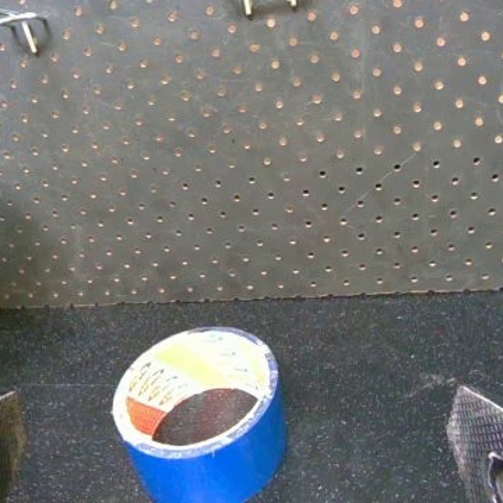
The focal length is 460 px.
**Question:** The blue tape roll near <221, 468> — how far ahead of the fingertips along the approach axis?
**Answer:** Approx. 66 mm.

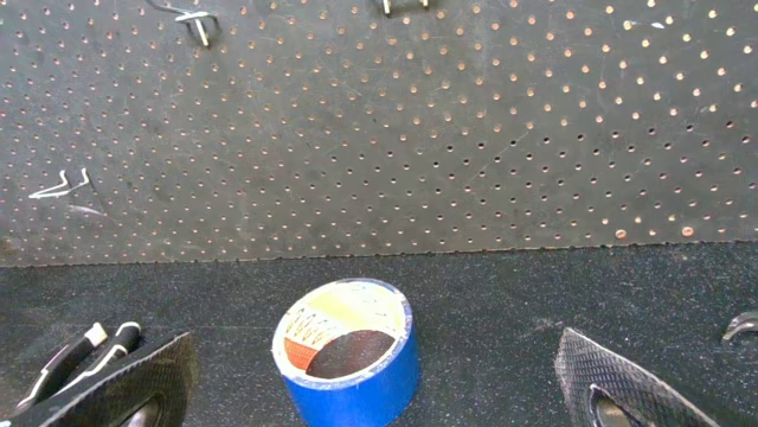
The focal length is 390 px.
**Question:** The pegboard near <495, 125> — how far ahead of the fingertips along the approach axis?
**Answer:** Approx. 238 mm.

